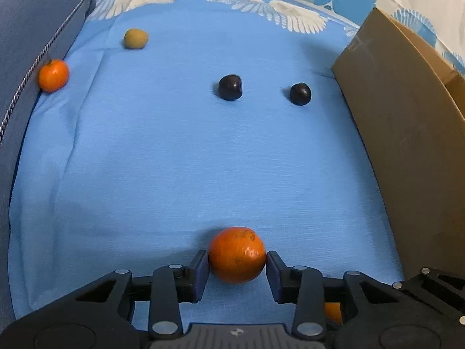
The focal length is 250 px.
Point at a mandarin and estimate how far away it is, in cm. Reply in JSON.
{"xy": [237, 252], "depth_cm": 14.2}
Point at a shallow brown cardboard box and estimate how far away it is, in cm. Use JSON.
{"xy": [437, 155], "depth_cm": 18.2}
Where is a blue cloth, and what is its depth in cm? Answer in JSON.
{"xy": [136, 163], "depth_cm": 19.0}
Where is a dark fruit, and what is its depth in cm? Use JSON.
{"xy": [230, 85], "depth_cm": 23.4}
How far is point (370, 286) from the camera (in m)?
0.081
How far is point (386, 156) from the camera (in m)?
0.250
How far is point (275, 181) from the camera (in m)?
0.221
